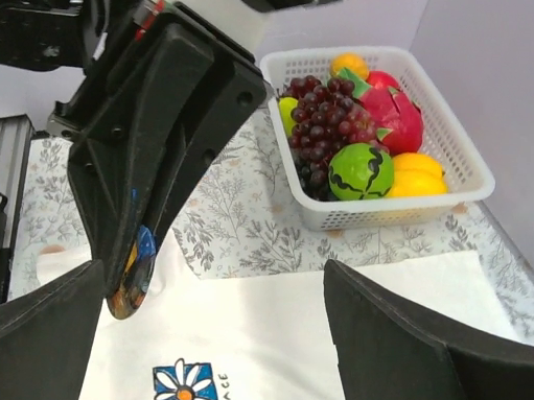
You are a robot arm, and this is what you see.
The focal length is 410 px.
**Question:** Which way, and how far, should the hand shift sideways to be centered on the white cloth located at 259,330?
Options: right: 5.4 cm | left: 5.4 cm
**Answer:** right: 5.4 cm

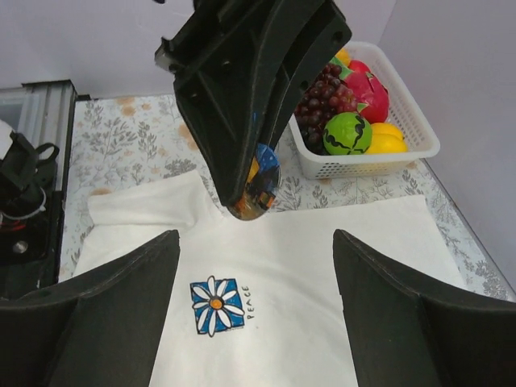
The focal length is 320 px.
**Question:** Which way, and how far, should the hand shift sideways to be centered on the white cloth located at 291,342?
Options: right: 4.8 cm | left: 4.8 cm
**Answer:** right: 4.8 cm

